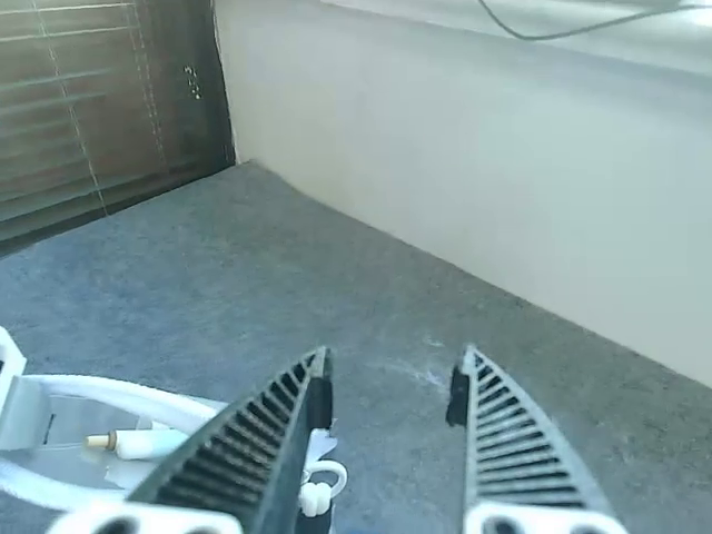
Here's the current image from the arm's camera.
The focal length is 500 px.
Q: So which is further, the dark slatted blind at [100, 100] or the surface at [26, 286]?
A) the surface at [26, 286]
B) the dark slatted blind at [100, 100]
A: B) the dark slatted blind at [100, 100]
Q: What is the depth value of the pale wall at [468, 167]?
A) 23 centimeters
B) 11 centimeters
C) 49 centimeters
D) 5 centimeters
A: C) 49 centimeters
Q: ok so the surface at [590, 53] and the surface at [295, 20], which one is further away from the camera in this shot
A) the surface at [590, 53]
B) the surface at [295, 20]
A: B) the surface at [295, 20]
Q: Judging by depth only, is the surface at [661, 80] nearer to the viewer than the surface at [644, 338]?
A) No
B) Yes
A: B) Yes
